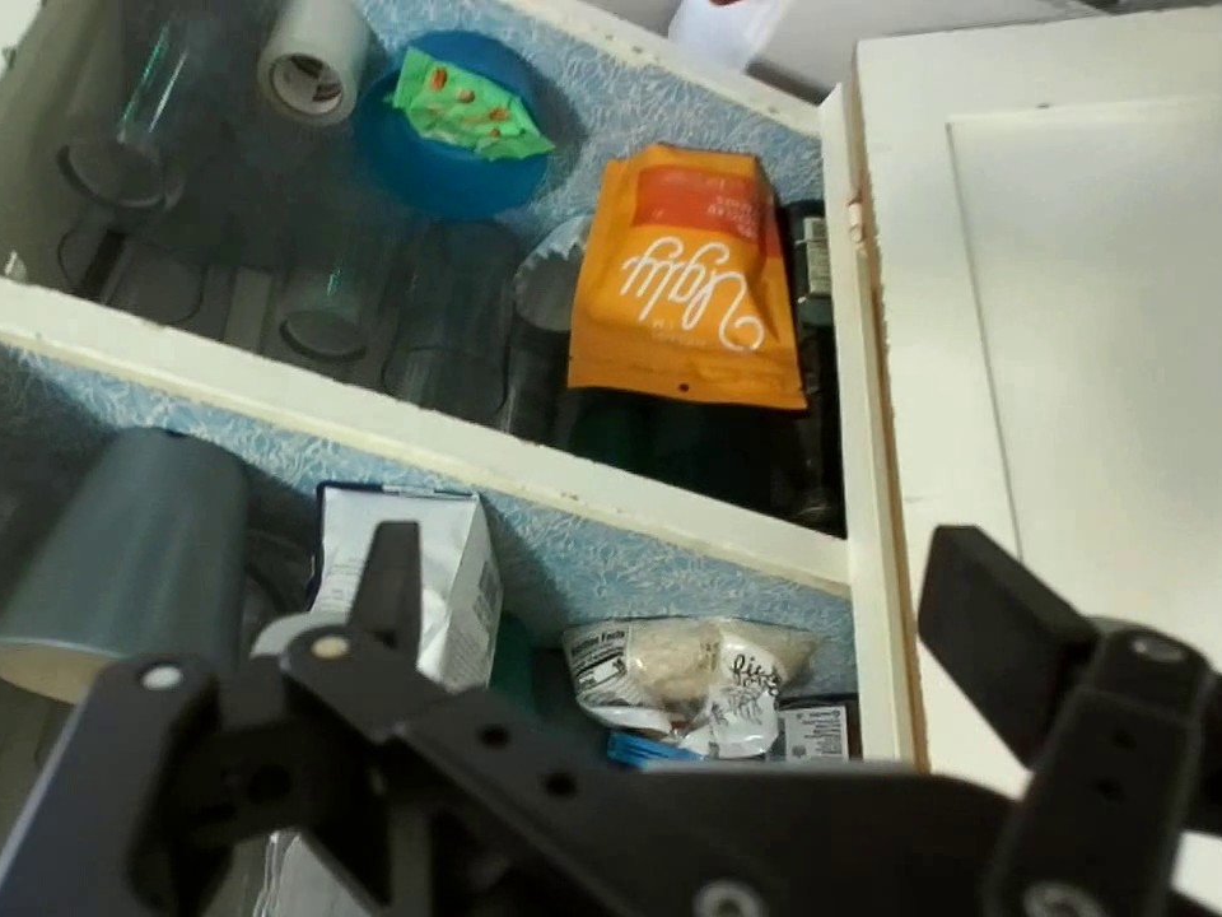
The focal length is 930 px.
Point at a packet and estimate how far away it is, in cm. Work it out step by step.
Location: (680, 326)
Edge pixels: (583, 263), (787, 284)
Apparent size = √((787 − 583)² + (284 − 263)²) = 205 px
Actual size ≈ 12.6 cm
Distance = focal length × actual size / apparent size = 930 × 12.6 / 205 = 57.2 cm
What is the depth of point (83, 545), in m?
0.35
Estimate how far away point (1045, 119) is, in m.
0.49
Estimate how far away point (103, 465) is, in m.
0.37
